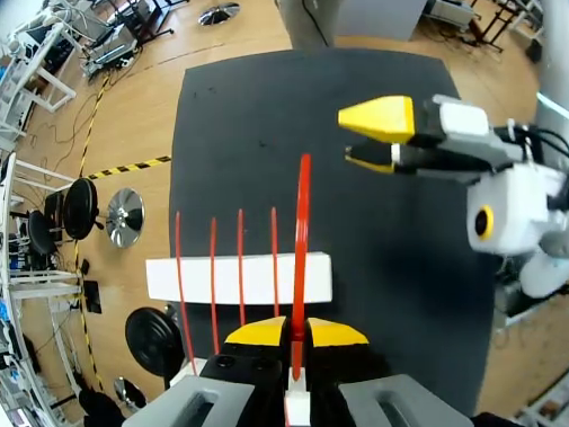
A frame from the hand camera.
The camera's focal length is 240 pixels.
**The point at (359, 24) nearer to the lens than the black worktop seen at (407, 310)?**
No

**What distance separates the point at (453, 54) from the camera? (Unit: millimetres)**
1252 mm

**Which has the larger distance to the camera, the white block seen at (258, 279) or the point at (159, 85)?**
The point at (159, 85)

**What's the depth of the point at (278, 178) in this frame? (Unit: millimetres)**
434 mm

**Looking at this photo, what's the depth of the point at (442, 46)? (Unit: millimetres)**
1269 mm

